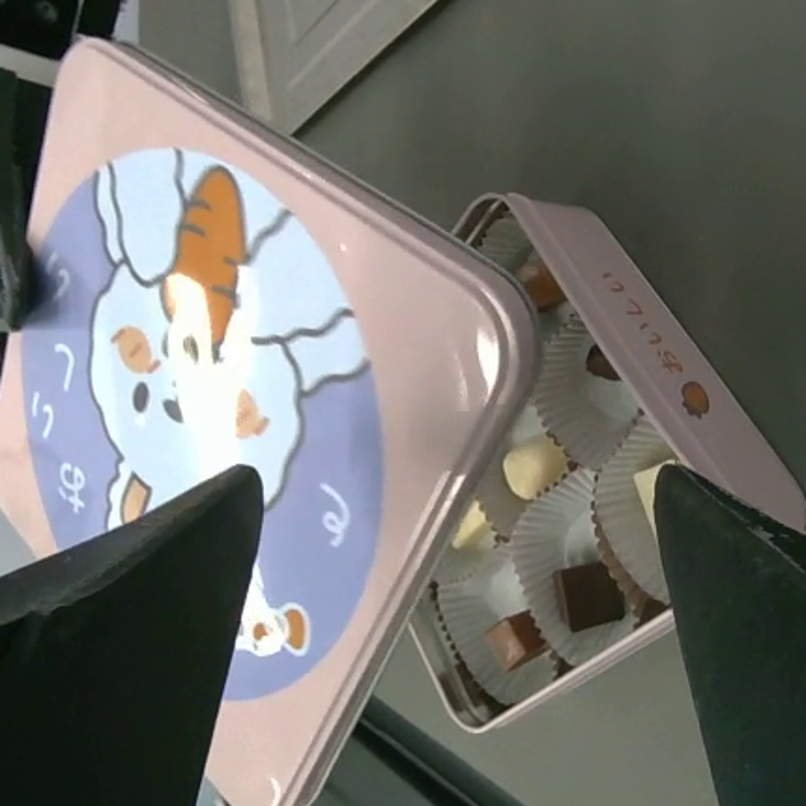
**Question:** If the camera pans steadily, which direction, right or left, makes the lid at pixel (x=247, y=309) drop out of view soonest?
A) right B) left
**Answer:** A

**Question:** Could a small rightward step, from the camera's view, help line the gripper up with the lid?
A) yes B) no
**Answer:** B

